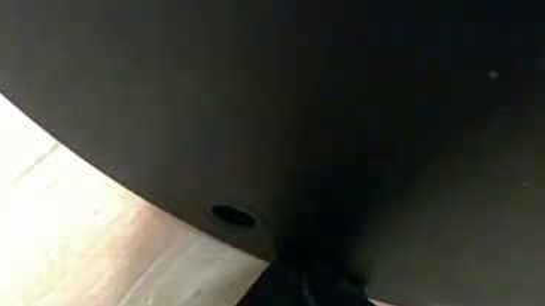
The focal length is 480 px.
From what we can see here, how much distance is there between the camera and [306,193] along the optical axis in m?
0.083

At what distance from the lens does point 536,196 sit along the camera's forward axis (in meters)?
0.066

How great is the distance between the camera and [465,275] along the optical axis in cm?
9.0

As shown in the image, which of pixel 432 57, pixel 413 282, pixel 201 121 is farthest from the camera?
pixel 413 282

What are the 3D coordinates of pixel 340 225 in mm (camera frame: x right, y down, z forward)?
(12, 13, 88)

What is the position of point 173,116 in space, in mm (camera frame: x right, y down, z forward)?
(-16, -6, 76)

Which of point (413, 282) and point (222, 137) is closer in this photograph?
point (222, 137)

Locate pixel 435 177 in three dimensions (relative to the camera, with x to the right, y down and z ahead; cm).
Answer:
(2.3, 0.4, 6.9)

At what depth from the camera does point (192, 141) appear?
8.0cm

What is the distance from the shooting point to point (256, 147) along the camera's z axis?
7.6 cm

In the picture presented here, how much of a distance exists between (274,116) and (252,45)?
0.013 meters

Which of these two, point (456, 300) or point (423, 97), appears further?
point (456, 300)

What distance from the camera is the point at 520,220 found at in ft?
0.235

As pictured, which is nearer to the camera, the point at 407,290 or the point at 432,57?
the point at 432,57

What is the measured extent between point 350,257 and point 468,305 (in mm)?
28

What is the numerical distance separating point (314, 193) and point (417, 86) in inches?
1.21

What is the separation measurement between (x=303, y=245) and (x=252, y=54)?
0.169 ft

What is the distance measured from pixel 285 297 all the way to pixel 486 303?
4.6cm

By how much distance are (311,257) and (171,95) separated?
0.162 ft

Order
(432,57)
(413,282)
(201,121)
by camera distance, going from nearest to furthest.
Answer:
1. (432,57)
2. (201,121)
3. (413,282)

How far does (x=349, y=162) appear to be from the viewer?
0.072 meters

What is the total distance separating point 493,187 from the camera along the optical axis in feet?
0.221

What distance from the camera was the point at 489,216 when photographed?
73 mm
